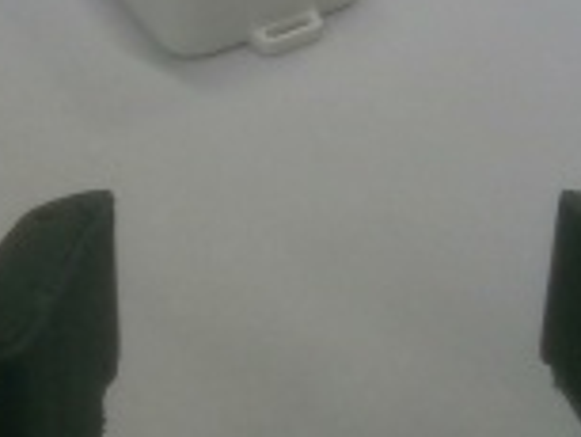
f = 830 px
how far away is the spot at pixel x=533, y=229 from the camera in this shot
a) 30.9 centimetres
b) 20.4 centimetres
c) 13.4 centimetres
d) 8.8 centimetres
b)
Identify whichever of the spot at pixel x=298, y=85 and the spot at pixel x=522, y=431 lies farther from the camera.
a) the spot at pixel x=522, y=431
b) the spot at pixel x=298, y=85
b)
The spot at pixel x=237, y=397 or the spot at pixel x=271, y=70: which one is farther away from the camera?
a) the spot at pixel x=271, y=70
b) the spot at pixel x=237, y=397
a)
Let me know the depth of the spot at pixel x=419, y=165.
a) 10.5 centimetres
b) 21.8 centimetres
b)
